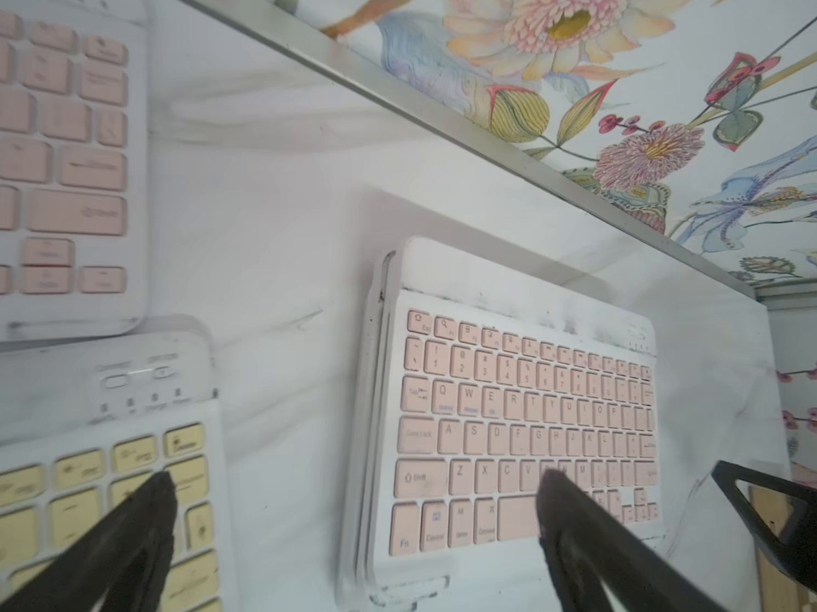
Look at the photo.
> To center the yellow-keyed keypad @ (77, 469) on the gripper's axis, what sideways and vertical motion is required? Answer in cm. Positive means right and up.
(-9.8, -2.3)
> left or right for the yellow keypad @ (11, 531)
left
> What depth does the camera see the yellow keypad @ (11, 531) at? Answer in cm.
11.7
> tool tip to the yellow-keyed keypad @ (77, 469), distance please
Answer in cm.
10.3
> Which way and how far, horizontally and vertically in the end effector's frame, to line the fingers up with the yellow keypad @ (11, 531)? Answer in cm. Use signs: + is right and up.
(-11.1, -3.1)
